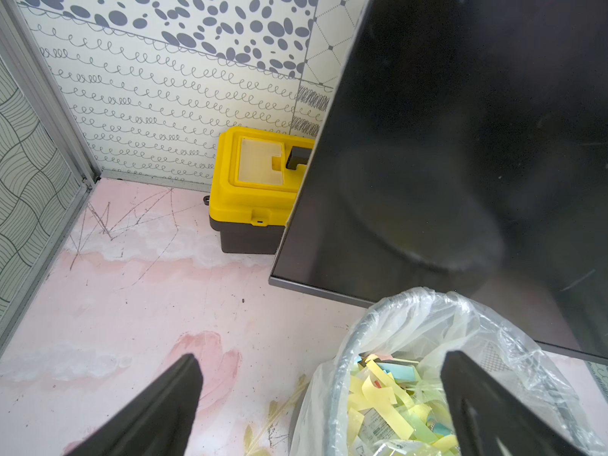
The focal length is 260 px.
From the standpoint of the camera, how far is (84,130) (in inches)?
20.10

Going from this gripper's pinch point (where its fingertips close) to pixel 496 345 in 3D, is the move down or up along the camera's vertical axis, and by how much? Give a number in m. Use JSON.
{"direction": "down", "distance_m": 0.061}

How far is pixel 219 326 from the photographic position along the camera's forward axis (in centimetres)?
44.7

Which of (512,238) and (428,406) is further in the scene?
(428,406)

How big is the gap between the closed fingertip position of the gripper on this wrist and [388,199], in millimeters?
131

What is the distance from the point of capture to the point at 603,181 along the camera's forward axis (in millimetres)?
155

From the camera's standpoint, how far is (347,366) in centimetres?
19.6

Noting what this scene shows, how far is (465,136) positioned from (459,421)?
13.8 centimetres

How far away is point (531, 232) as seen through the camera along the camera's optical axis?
0.196 meters

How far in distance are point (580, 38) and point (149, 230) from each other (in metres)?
0.590

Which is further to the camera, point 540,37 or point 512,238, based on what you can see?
point 512,238

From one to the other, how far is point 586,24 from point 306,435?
295mm

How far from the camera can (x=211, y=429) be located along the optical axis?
0.374 m

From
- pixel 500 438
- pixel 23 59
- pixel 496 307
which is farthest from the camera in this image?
pixel 23 59

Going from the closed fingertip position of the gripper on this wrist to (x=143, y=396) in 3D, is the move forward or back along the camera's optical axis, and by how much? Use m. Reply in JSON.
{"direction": "back", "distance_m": 0.018}

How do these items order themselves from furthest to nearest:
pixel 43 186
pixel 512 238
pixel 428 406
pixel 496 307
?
pixel 43 186 → pixel 428 406 → pixel 496 307 → pixel 512 238

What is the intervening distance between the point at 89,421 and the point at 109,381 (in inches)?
1.68

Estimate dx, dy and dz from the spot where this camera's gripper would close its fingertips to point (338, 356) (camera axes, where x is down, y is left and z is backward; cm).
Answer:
(5.1, -2.1, -11.6)

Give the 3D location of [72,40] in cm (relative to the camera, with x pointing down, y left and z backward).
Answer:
(-25.7, 33.6, -39.4)

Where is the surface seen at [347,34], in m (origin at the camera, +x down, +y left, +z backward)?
(-0.278, -0.068, -0.383)

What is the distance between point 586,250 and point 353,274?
0.204m

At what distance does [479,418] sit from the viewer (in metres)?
0.074

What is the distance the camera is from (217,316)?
1.496 feet

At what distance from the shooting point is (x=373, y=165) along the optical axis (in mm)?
171

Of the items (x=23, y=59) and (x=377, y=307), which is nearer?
(x=377, y=307)

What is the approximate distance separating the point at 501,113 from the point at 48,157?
0.666 meters

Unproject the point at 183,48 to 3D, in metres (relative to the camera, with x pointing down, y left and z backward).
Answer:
(-0.257, 0.182, -0.400)
